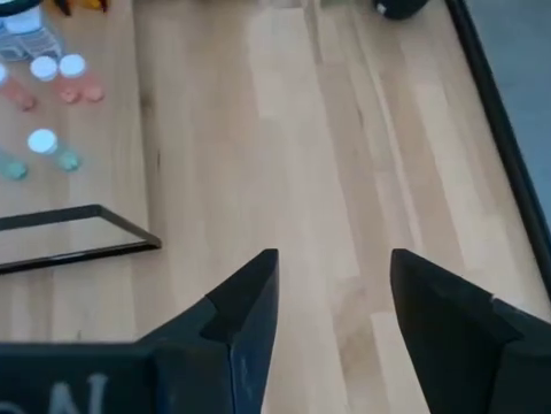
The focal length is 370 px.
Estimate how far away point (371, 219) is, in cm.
49.9
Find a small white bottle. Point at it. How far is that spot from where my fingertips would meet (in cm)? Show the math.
Where the fingertips would meet: at (330, 268), depth: about 10.9 cm
Small white bottle: at (45, 144), depth: about 38.0 cm
Ahead = object depth - fingertip depth = 38.0 - 10.9 = 27.1 cm
Right of the fingertips: about -27.0 cm
Down from the fingertips: about -8.2 cm
Distance = sqrt(ahead^2 + right^2 + down^2) = sqrt(27.1^2 + (-27.0)^2 + (-8.2)^2) = 39.1 cm
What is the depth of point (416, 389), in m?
0.444
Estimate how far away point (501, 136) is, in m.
0.538
